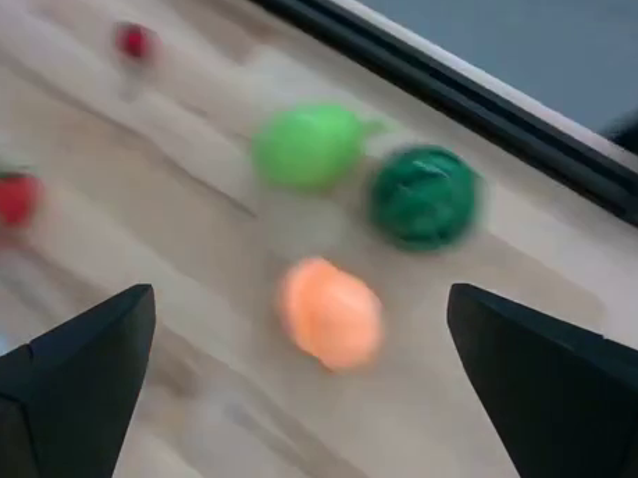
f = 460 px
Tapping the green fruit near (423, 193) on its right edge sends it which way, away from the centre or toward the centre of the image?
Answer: toward the centre
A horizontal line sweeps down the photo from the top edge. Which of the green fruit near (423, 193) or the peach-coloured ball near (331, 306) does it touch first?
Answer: the green fruit
